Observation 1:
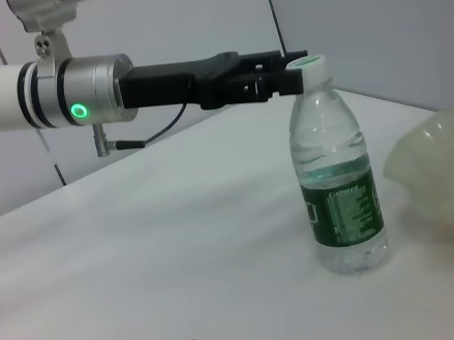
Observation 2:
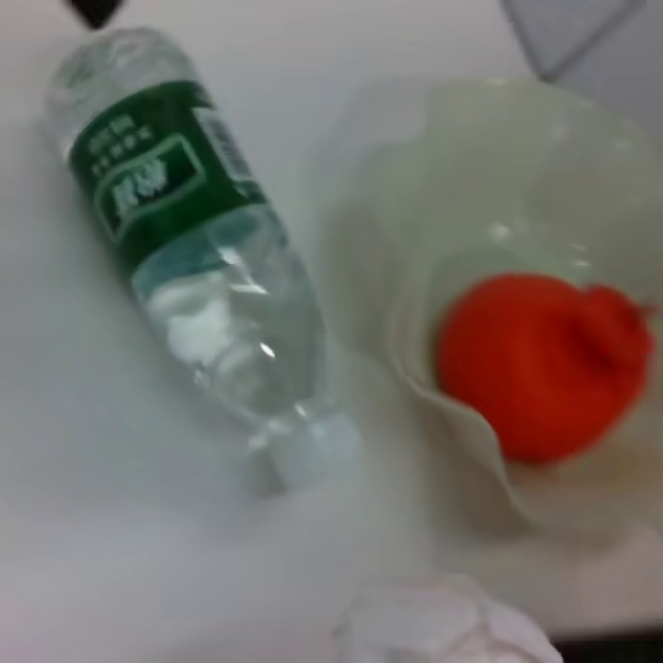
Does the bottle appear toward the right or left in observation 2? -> left
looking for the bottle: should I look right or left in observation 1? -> right
